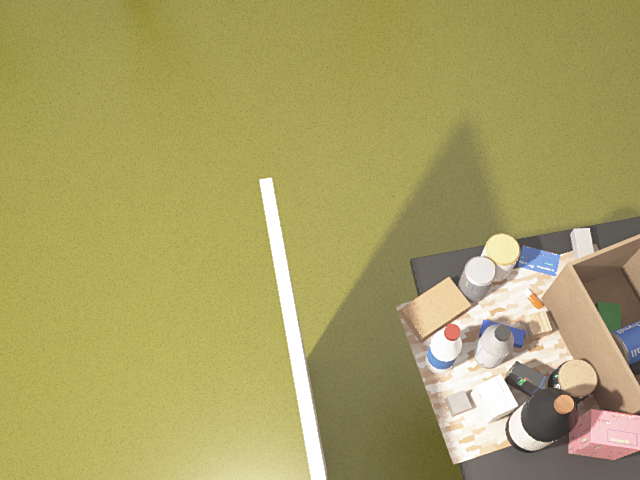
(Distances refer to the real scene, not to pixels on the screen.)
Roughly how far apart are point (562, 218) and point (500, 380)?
1323 mm

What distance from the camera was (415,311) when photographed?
66.71 inches

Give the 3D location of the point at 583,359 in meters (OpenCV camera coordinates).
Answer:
(0.548, 0.248, 1.636)

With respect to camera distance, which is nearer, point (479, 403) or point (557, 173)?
point (479, 403)

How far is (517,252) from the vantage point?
5.472 ft

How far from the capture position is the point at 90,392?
8.454 feet

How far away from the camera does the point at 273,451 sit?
2.488 metres

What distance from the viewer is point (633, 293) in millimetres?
1737

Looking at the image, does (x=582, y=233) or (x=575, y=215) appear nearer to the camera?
(x=582, y=233)

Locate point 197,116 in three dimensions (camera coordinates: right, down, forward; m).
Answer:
(-0.461, -0.464, 2.960)

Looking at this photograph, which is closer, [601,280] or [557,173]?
[601,280]

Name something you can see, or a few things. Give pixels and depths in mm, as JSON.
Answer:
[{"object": "block", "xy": [536, 325], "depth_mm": 1674}]

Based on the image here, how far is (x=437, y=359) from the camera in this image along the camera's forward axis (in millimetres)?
1587

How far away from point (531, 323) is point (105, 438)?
148.7 cm

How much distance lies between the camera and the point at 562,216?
2.762 meters

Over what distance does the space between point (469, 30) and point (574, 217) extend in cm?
85.8

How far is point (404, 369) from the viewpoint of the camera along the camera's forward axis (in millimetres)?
2574

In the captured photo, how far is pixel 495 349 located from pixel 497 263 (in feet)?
0.643
